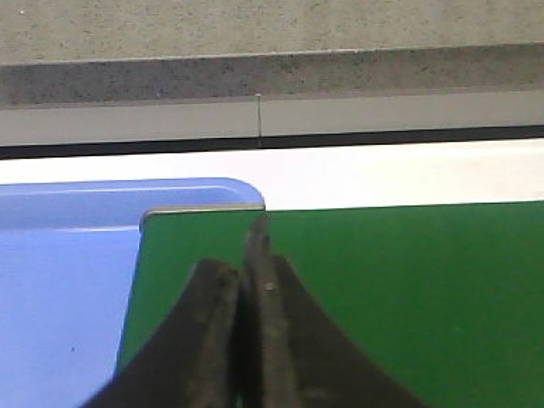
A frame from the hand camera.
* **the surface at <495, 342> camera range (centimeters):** 35
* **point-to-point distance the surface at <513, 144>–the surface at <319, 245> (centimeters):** 28
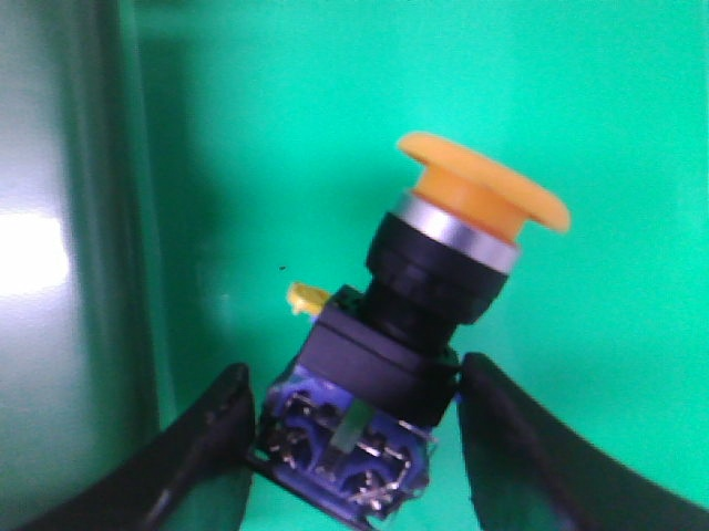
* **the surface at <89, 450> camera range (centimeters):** 11
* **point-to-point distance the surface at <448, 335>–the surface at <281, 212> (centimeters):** 9
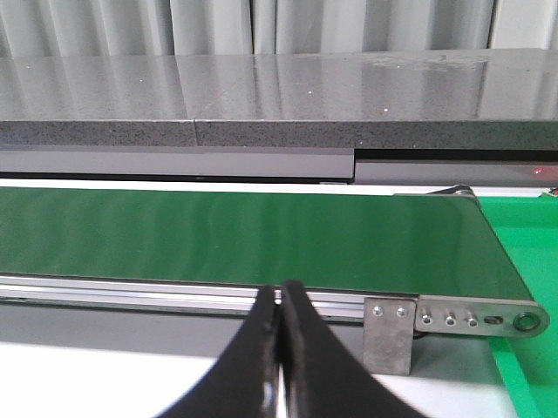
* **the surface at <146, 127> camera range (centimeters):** 61
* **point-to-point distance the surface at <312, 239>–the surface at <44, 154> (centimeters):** 51
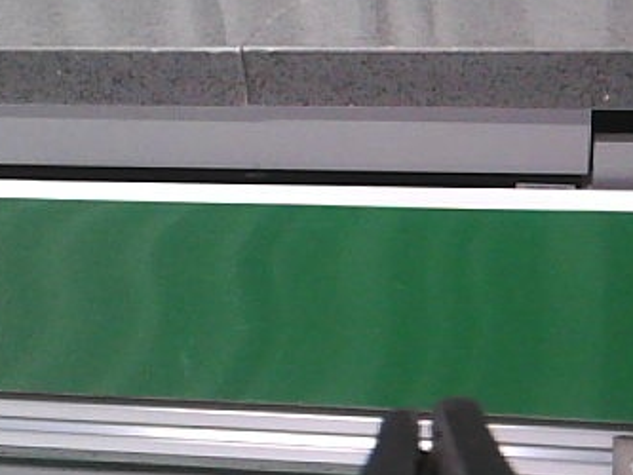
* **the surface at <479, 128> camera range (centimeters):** 60
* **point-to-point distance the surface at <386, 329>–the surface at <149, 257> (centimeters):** 12
